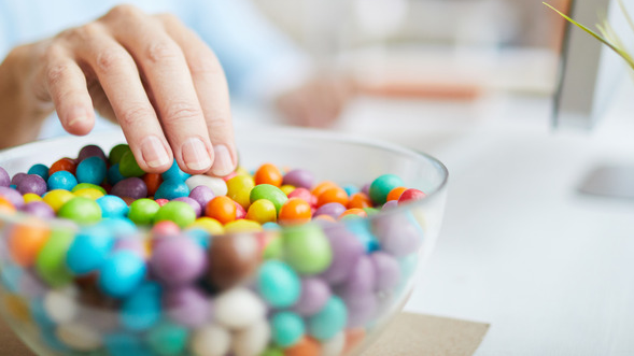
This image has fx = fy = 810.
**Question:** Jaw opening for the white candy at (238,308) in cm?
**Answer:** 1.6 cm

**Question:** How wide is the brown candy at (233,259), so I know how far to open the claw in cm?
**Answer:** 1.7 cm

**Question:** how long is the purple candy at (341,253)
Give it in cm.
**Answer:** 1.8 cm

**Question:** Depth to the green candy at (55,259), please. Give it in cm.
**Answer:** 25.8 cm

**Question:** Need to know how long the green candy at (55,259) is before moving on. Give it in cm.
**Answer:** 1.8 cm

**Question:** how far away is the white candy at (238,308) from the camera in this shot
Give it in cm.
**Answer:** 25.6 cm

